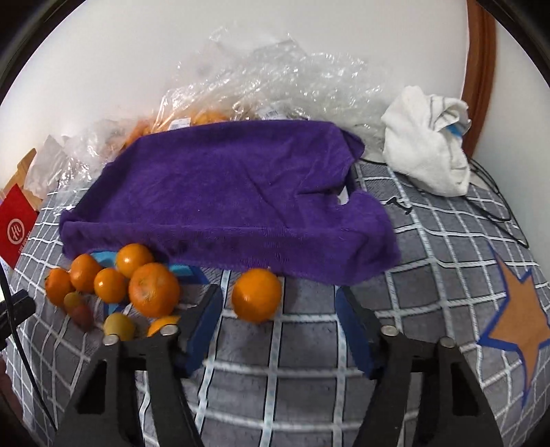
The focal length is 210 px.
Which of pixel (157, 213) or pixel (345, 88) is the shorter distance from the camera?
pixel (157, 213)

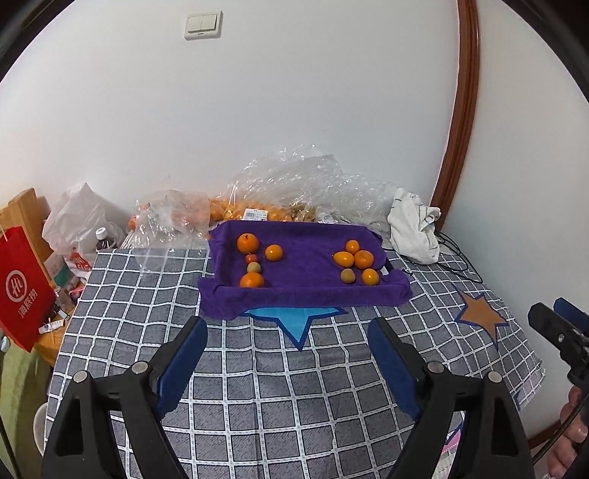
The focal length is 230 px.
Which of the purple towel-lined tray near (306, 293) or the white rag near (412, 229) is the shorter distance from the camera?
purple towel-lined tray

